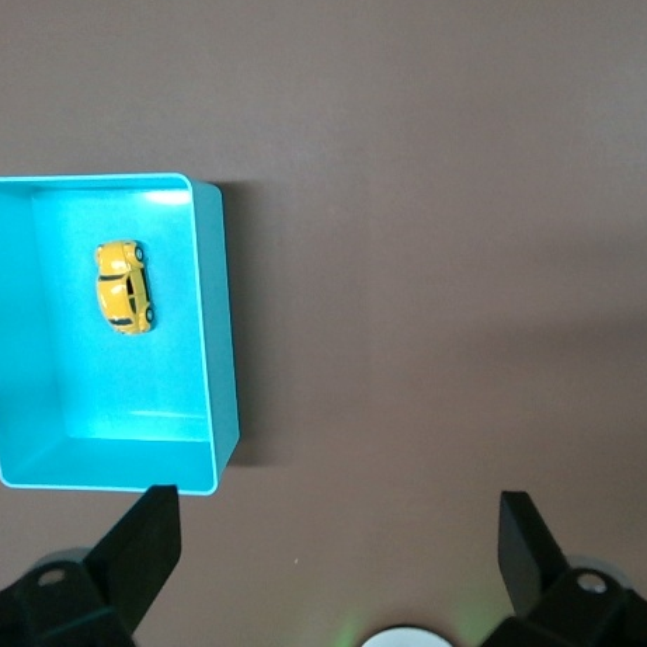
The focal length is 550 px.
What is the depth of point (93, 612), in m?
0.093
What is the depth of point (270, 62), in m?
0.551
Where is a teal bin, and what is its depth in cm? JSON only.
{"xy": [94, 407], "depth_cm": 65.8}
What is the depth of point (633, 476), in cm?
62.1
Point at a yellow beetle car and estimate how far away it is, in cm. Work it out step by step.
Location: (122, 292)
Edges: (115, 242), (130, 332)
Apparent size = sqrt((130 - 115)^2 + (332 - 242)^2) = 91 px
Physical size: about 10.0 cm
Distance from the camera = focal length * physical size / apparent size = 550 * 10.0 / 91 = 60.4 cm
